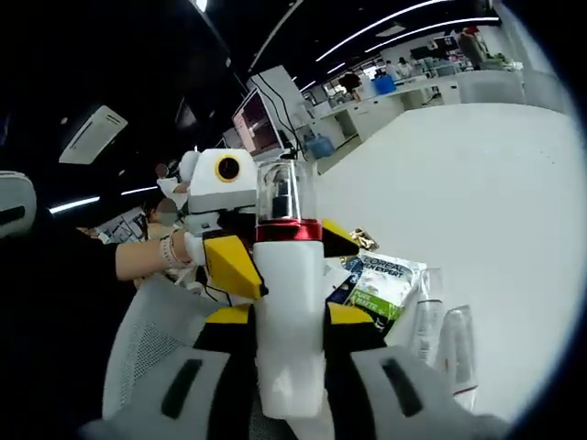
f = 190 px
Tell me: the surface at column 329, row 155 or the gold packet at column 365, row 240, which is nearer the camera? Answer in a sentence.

Of the gold packet at column 365, row 240 and the surface at column 329, row 155, the one nearer the lens is the gold packet at column 365, row 240.

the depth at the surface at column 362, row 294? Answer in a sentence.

By my estimate, the surface at column 362, row 294 is 21.4 centimeters from the camera.

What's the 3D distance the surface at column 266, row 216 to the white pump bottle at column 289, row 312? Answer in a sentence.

The surface at column 266, row 216 and the white pump bottle at column 289, row 312 sit about 5.0 centimeters from each other.

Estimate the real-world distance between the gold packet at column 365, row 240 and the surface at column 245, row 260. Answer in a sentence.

Taking depth into account, the gold packet at column 365, row 240 and the surface at column 245, row 260 are 24.2 centimeters apart.

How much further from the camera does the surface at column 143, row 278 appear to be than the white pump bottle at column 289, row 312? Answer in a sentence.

Taking the white pump bottle at column 289, row 312 as the reference, the surface at column 143, row 278 is farther away by 15.0 centimeters.

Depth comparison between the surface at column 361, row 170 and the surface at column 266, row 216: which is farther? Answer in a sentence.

Comparing the surface at column 266, row 216 and the surface at column 361, row 170, the more distant object is the surface at column 361, row 170.

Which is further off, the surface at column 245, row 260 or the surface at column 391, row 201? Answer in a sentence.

Out of the surface at column 245, row 260 and the surface at column 391, row 201, the one further from the camera is the surface at column 391, row 201.

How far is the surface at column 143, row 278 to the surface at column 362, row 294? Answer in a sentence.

Between the surface at column 143, row 278 and the surface at column 362, row 294, the distance is 33.1 centimeters.

